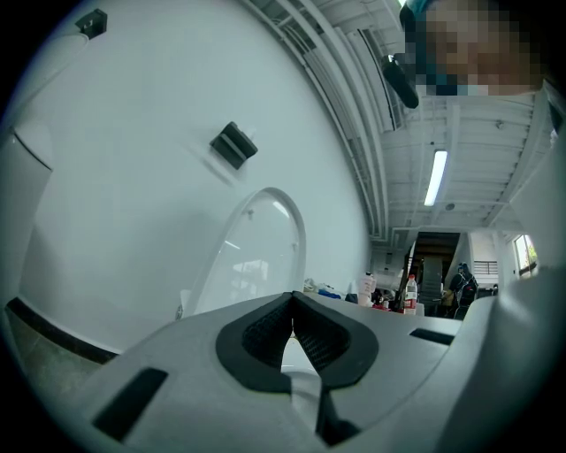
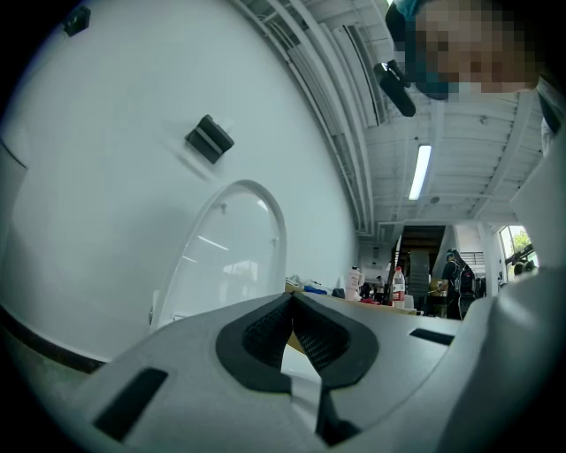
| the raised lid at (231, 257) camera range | 0.389 m |
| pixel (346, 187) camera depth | 2.456 m |
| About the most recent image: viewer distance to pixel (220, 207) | 0.381 m |
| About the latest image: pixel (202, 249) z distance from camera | 0.317 m |
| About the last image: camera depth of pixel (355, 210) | 2.991 m |
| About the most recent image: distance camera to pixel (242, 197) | 0.459 m |
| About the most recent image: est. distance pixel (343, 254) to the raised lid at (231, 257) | 2.281 m |
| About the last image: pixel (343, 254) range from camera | 2.275 m |
